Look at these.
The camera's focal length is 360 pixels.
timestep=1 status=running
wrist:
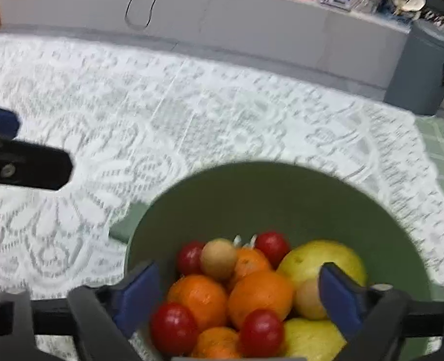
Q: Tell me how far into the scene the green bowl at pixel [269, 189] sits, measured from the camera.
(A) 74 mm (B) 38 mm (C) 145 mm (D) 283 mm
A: D
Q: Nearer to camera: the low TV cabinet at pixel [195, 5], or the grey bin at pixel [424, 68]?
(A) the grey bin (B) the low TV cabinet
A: A
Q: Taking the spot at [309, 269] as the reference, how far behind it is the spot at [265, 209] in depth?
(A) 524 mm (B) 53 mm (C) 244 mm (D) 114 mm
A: B
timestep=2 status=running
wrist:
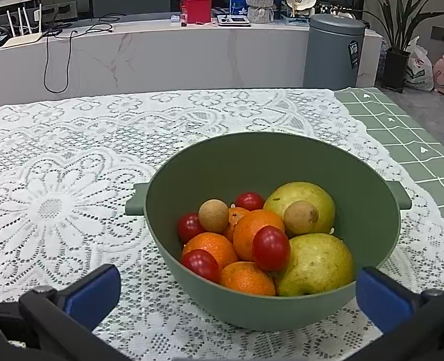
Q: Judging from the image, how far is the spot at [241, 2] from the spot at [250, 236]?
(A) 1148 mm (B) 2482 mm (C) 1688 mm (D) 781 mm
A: C
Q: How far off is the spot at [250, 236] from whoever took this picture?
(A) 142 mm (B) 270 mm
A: B
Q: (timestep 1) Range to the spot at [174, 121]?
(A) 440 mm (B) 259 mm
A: A
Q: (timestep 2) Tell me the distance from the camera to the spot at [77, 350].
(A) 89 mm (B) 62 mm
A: B
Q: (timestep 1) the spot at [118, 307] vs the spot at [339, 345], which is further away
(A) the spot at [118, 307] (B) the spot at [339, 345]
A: B
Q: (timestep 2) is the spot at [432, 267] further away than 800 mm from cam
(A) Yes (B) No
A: B
